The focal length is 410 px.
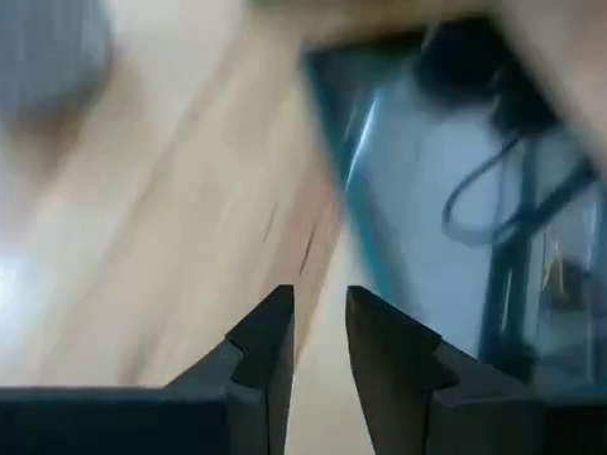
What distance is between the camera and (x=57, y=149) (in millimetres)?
211

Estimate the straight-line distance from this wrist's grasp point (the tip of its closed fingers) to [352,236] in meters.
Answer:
0.08

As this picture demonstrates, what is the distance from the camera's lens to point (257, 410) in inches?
1.80

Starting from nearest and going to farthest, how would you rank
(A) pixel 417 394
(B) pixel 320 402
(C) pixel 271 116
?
(A) pixel 417 394, (B) pixel 320 402, (C) pixel 271 116

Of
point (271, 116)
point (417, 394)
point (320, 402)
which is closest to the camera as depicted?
point (417, 394)

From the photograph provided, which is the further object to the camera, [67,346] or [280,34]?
[280,34]

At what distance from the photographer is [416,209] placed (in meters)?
0.20

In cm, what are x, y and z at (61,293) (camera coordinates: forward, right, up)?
(17.3, -10.6, -2.9)

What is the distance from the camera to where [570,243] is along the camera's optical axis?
0.19 meters

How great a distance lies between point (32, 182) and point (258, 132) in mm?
119

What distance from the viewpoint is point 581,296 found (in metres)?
0.18

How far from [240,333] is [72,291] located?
5.21 inches

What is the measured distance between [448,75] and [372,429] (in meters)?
0.21

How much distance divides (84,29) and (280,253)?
153 mm

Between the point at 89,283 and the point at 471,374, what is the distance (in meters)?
0.16

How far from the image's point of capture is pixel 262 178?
20.1 cm

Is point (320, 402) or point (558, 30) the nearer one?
point (320, 402)

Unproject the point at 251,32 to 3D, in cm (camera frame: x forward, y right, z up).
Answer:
(25.3, -3.3, 12.1)

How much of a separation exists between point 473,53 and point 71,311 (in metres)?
0.25

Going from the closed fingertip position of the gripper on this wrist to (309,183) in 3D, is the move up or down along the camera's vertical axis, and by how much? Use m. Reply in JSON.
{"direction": "up", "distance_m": 0.041}

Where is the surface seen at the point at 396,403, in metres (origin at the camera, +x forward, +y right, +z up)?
(0.070, 0.016, -0.030)

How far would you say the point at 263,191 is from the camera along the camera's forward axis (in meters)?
0.20

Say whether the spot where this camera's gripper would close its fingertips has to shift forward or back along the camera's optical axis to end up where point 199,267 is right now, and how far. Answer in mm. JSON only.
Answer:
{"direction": "forward", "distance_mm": 69}

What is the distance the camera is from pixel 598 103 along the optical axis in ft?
0.74

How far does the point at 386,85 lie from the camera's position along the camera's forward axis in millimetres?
232

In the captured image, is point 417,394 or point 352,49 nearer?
point 417,394

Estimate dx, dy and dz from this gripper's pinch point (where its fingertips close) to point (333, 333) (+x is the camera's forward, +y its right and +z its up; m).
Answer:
(0.056, 0.007, -0.023)
